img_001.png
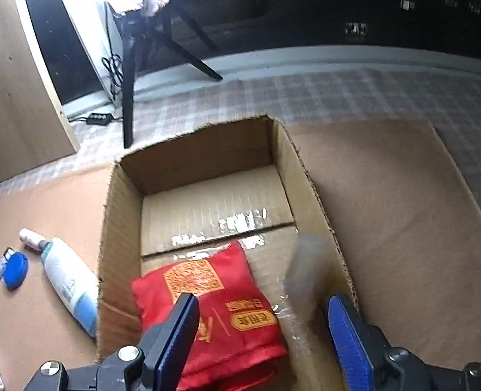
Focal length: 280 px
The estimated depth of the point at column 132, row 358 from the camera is 68 mm.
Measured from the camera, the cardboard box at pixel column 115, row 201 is 243 mm away.
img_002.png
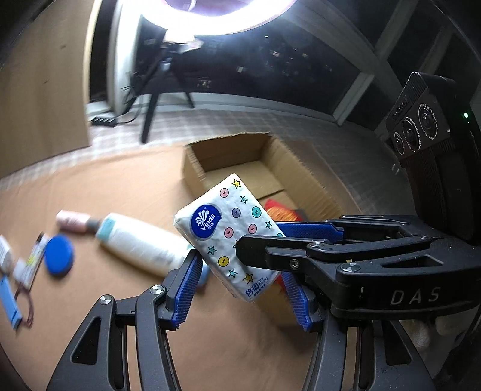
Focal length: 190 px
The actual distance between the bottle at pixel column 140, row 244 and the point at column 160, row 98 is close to 371 mm.
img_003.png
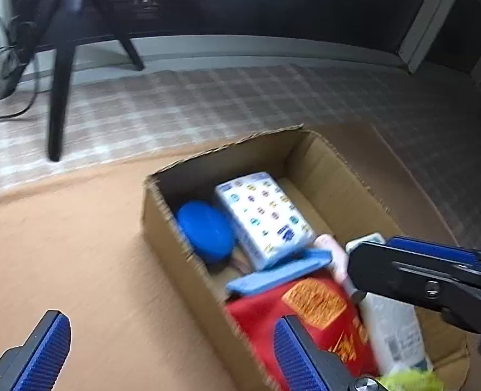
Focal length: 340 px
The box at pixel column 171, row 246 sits 212 mm from the camera.
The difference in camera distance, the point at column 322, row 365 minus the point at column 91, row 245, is -147 mm.
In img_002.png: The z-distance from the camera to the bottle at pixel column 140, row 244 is 173 mm.
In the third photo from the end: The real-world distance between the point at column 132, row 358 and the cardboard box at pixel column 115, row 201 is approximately 198 mm.
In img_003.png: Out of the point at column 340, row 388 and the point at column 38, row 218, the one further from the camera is the point at column 38, row 218.
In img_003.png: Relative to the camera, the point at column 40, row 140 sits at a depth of 282 mm.
